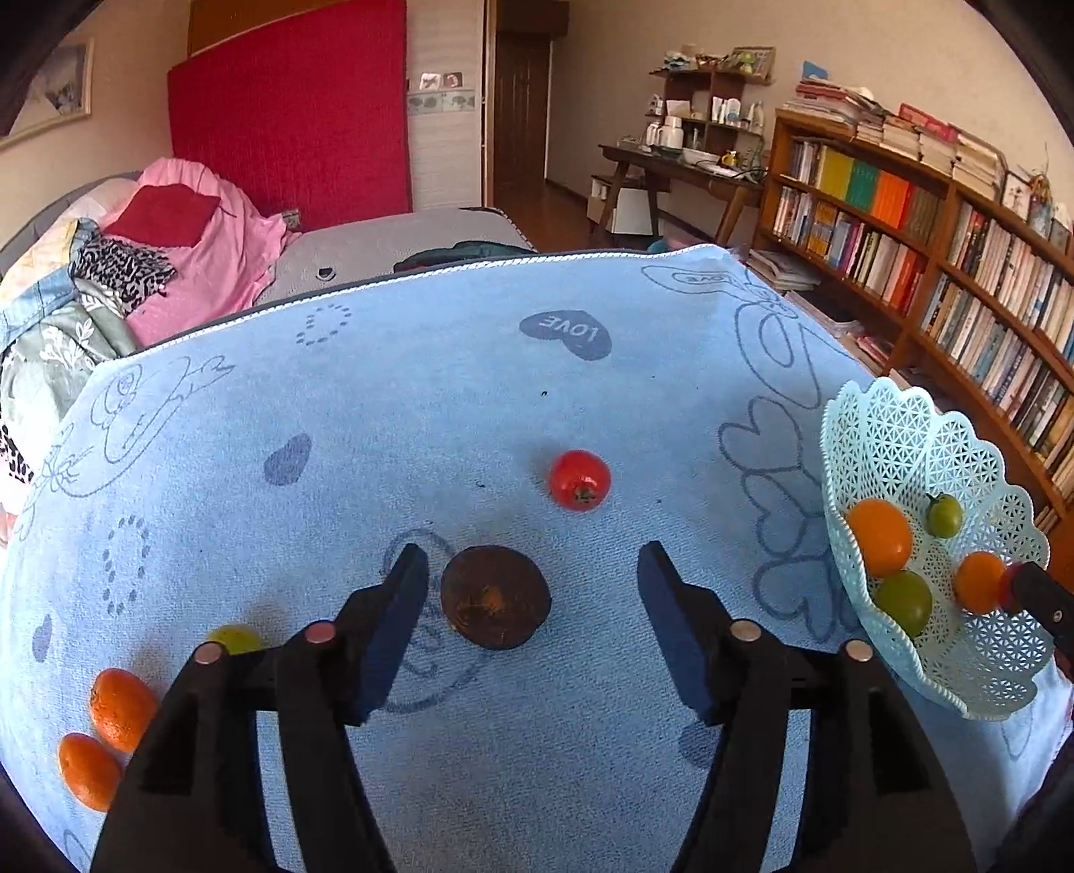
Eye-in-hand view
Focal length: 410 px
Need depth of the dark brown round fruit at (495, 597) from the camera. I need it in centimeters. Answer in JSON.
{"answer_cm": 14}

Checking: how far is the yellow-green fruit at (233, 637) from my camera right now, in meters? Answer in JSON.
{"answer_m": 0.11}

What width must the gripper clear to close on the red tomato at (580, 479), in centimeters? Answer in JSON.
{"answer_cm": 3}

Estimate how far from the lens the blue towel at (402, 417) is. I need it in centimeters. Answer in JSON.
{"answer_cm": 23}

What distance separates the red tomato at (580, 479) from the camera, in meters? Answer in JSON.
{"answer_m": 0.18}

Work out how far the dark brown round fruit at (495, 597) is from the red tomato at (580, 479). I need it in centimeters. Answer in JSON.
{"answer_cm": 7}

